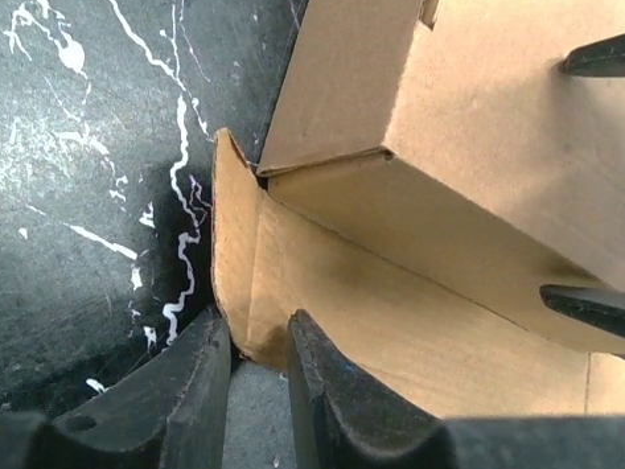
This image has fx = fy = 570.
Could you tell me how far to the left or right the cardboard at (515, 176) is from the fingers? right by 6.3 centimetres
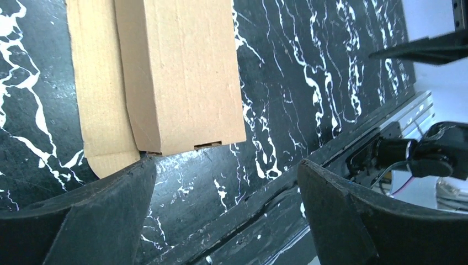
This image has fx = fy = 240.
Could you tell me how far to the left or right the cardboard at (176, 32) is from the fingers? left by 4.4 centimetres
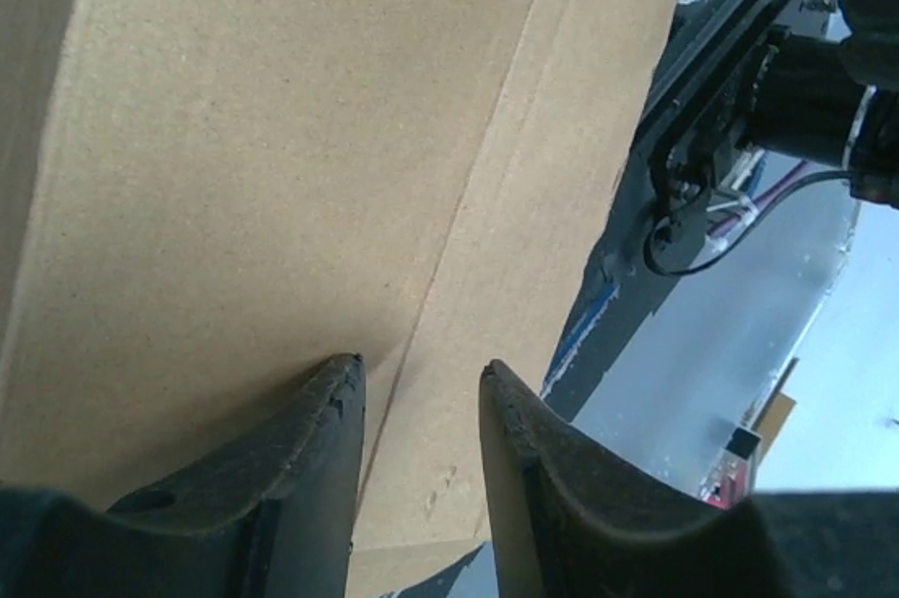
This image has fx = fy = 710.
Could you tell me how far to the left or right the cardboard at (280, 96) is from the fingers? left by 2.0 centimetres
